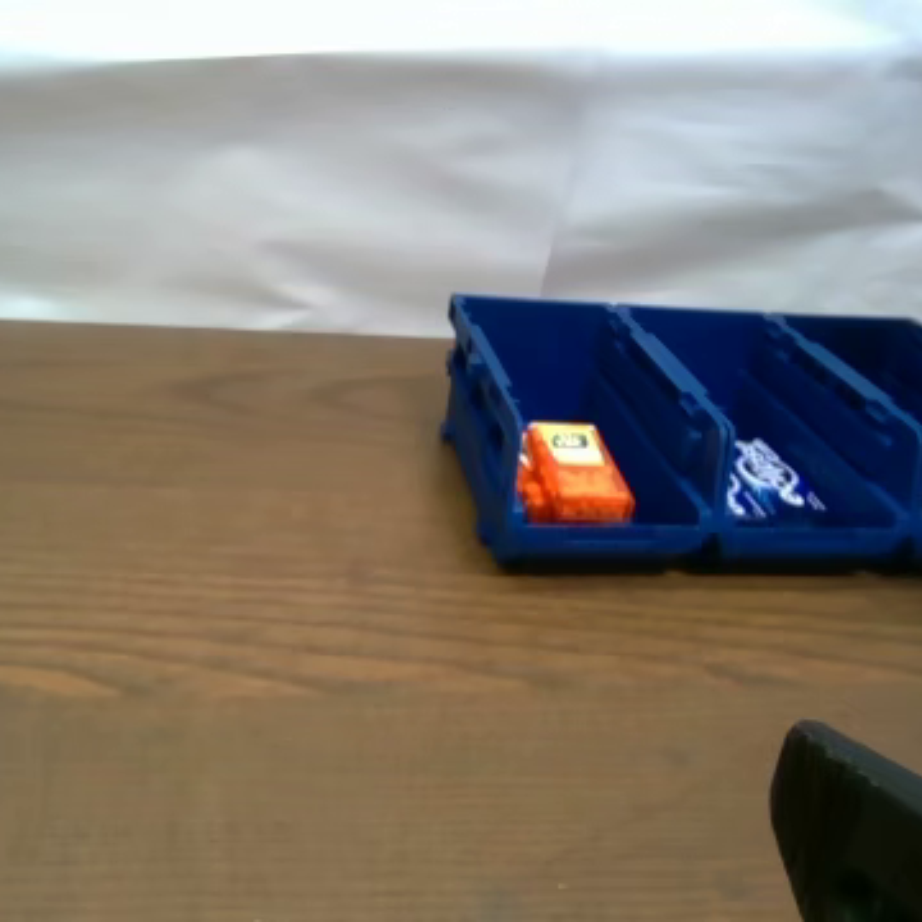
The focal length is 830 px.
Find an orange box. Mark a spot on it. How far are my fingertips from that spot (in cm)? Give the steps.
Where the fingertips would meet: pixel (358, 770), depth ≈ 9.6 cm
Orange box: pixel (574, 475), depth ≈ 39.1 cm
Ahead = object depth - fingertip depth = 39.1 - 9.6 = 29.5 cm
Right of the fingertips ≈ 10.3 cm
Down from the fingertips ≈ -3.0 cm
Total distance = √(ahead² + right² + down²) = √(29.5² + 10.3² + (-3.0)²) = 31.4 cm
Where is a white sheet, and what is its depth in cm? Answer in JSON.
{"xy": [267, 165], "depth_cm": 55.5}
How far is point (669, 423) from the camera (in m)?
0.410
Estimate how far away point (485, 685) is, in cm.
33.8
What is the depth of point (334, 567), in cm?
39.4
